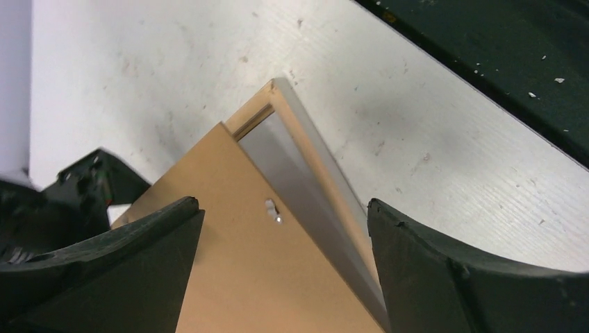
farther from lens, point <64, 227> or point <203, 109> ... Point <203, 109>
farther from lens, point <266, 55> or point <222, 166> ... Point <266, 55>
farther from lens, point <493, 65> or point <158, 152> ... Point <158, 152>
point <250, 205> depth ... 0.24 m
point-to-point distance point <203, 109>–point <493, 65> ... 0.28 m
